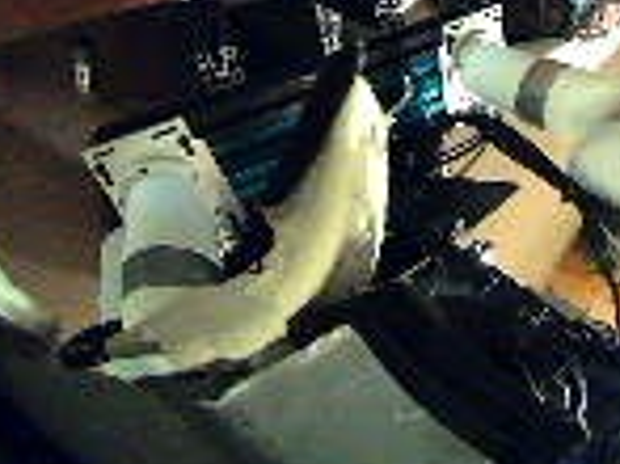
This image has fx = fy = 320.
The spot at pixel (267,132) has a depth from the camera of 15.3 in.
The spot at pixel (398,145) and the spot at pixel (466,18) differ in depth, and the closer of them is the spot at pixel (466,18).
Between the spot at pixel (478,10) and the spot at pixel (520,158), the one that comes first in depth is the spot at pixel (520,158).
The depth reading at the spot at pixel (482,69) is 13.9 in.
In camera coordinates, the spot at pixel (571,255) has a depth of 145.5 in.
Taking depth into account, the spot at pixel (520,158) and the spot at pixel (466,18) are 9.7 in apart.
